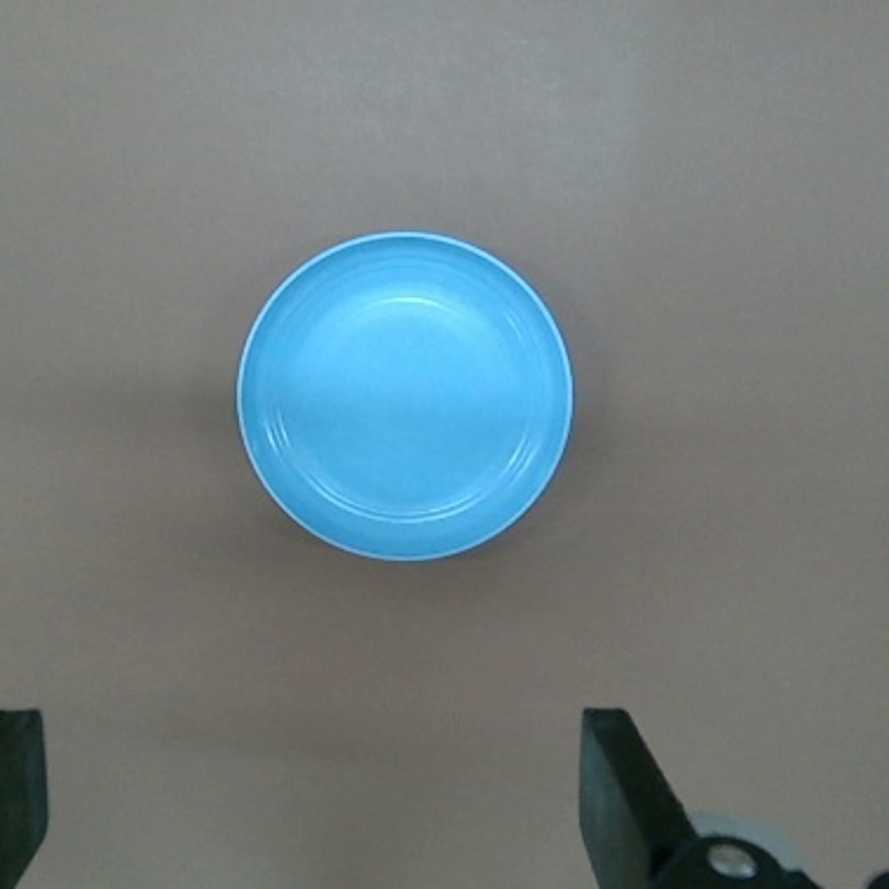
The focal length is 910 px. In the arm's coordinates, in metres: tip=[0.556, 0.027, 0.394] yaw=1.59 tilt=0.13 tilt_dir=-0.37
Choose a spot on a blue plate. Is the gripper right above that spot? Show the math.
Blue plate: at (404, 388)
Going straight down, the gripper lands at: (387, 353)
Offset right in the image ≈ 0.011 m
Offset up in the image ≈ -0.021 m
Image right, in the arm's axes = (cos(yaw), sin(yaw)) = (cos(1.59), sin(1.59)) = (-0.019, 1.000)
Image up, in the arm's axes = (-sin(yaw), cos(yaw)) = (-1.000, -0.019)
Move = offset right × image right + offset up × image up = 0.011 × (-0.019, 1.000) + (-0.021) × (-1.000, -0.019) = (0.021, 0.011) m
Goal = tip + move = (0.556, 0.027) + (0.021, 0.011) = (0.577, 0.038) m
Distance to move = √(0.021² + 0.011²) = 0.024 m
Lined up (within 0.02 m)? 0.024 ≥ 0.02, so no
